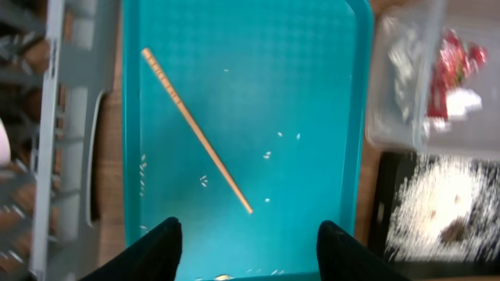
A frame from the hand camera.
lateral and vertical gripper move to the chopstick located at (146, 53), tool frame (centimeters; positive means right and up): (-12.1, 3.5)
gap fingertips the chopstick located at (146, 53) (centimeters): 26.6
